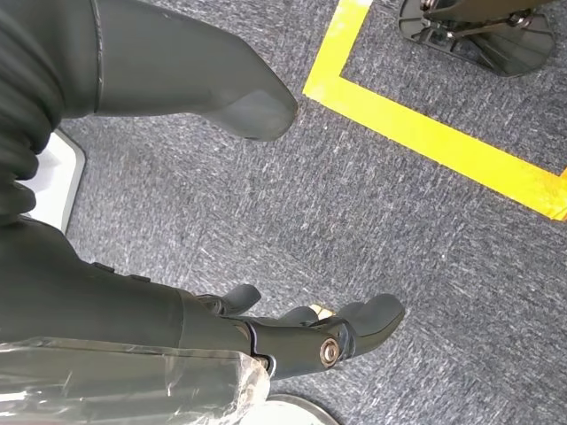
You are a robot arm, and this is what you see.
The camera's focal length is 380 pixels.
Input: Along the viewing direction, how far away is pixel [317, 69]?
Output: 581 mm
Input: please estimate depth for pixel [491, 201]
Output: 472 mm
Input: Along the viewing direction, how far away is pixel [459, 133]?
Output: 485 mm
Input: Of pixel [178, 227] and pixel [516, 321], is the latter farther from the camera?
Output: no
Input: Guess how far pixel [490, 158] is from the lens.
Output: 468 mm
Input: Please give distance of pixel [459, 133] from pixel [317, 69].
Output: 231 mm
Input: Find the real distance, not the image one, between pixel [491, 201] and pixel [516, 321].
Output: 156 mm
